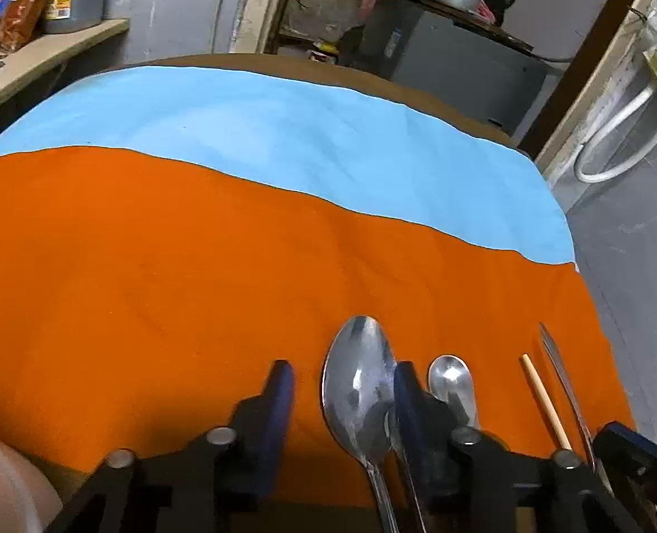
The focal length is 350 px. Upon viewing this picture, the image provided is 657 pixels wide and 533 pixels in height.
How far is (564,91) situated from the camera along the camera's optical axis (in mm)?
607

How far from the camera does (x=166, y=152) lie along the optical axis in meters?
0.168

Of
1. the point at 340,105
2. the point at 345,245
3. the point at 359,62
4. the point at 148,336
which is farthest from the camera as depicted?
the point at 359,62

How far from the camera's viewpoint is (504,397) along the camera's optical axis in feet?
0.478

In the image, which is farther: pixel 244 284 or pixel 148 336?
pixel 244 284

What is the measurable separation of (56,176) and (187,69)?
166mm

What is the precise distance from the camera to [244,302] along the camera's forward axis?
135 mm

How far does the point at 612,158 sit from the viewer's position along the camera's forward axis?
0.583 meters

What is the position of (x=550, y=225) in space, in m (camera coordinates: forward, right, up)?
(0.263, 0.198, 0.040)

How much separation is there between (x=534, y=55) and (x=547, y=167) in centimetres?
48.4

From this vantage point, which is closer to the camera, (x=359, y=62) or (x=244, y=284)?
(x=244, y=284)

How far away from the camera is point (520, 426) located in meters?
0.137

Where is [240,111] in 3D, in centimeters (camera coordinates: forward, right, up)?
(21.3, -6.0, 10.6)

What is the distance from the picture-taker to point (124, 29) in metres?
0.422

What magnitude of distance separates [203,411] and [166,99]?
0.672ft

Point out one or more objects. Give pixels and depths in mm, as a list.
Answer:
- fork handle [565,387]: 160 mm
- striped cloth [180,258]: 137 mm
- large spoon [357,393]: 119 mm
- chopstick [545,407]: 144 mm
- smaller spoon [453,387]: 136 mm

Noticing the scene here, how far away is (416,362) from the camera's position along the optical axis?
144mm

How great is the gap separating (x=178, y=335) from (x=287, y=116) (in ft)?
0.566
